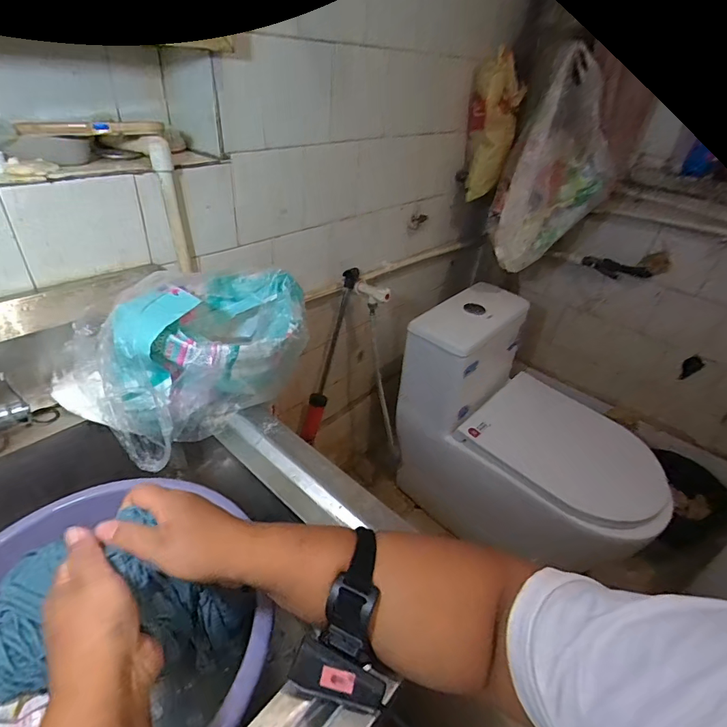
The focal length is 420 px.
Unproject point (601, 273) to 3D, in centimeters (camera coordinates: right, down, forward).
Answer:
(83.2, -31.4, 146.3)

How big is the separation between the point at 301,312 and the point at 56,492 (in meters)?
0.400

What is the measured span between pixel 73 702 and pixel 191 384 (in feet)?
1.024

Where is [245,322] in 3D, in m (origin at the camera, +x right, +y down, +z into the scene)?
(-0.181, -0.062, 0.641)

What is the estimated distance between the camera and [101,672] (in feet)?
0.837

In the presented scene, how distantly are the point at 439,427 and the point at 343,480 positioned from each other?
2.201 feet

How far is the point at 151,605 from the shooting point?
0.329 m

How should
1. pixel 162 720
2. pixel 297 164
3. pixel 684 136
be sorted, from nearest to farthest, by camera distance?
pixel 162 720 → pixel 297 164 → pixel 684 136

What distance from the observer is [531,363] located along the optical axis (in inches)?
68.24

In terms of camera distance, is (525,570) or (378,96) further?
(378,96)

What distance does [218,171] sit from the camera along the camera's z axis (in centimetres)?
65.5

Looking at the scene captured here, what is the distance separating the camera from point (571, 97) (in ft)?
3.319

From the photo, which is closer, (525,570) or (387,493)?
(525,570)

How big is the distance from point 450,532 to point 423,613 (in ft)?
3.577

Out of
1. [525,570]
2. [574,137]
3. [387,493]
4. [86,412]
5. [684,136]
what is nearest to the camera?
[525,570]

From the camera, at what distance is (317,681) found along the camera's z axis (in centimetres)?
30.4

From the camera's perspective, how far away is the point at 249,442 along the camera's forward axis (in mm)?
527

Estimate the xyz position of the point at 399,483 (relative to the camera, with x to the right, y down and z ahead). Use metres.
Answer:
(0.121, 0.407, 1.412)

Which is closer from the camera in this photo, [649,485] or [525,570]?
[525,570]

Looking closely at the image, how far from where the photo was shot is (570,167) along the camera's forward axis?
1.039 m

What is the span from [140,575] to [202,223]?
1.730 ft

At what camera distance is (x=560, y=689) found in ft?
0.842

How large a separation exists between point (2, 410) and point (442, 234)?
44.92 inches
